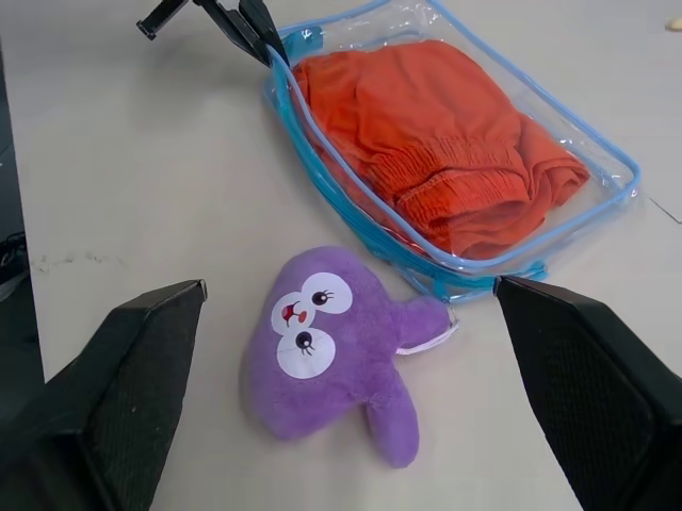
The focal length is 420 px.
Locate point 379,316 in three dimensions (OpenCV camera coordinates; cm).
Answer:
(2.2, 3.0, 20.3)

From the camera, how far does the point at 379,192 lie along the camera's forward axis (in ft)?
0.873

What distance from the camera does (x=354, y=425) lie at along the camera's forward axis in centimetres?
21.4

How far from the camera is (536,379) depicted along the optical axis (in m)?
0.084

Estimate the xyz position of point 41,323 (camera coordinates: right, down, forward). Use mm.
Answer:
(-165, 39, 234)

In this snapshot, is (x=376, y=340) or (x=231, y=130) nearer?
(x=376, y=340)

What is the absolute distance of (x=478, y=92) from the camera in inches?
12.18

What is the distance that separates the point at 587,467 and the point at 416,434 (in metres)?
0.143

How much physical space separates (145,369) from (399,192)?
212 millimetres

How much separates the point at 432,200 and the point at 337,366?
119mm

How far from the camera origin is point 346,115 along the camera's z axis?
29.7 centimetres

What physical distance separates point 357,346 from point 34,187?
256mm

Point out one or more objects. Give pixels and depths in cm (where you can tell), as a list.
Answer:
- toy (335, 345): 19.1 cm
- cloth (426, 133): 27.8 cm
- pouch (604, 161)

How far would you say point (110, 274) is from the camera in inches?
10.05

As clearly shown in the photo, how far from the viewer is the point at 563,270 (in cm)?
28.0

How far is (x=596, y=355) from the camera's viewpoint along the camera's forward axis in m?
0.066

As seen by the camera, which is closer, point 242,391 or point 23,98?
point 242,391
